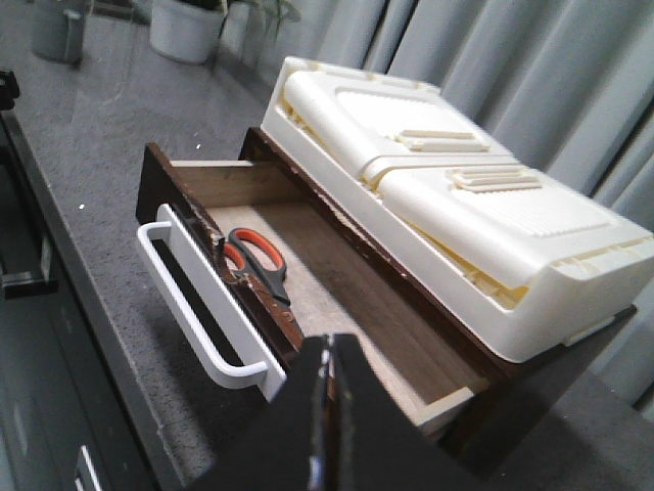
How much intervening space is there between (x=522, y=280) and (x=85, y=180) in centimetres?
60.3

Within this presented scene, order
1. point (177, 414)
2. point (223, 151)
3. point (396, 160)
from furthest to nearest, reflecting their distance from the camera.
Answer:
1. point (223, 151)
2. point (177, 414)
3. point (396, 160)

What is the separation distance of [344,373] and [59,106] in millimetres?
899

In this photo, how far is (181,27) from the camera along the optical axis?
3.979 ft

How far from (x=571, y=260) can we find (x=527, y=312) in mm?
46

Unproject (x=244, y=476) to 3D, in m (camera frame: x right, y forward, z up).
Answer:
(-0.011, 0.064, -0.030)

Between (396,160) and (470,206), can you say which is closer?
(470,206)

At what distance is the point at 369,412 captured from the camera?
0.261 feet

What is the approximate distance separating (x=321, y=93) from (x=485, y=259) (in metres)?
0.222

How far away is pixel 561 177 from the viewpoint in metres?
0.807

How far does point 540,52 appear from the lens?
807mm

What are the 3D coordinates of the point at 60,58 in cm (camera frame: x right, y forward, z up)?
(-52.5, 98.2, 34.2)

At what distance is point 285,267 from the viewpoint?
0.461 m

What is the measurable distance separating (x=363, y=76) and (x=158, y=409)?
0.393 m

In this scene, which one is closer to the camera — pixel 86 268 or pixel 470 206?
pixel 470 206

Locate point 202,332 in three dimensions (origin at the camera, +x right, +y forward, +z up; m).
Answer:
(-0.083, 0.324, -0.063)

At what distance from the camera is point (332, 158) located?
44.7 cm

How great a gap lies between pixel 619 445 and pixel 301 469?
72.5 cm

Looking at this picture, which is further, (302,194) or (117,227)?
(117,227)

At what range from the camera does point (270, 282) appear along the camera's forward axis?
17.13 inches

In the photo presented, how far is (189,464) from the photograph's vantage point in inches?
16.60

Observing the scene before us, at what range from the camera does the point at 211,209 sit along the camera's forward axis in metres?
0.518

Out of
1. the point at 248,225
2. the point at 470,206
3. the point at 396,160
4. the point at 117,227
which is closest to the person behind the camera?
the point at 470,206
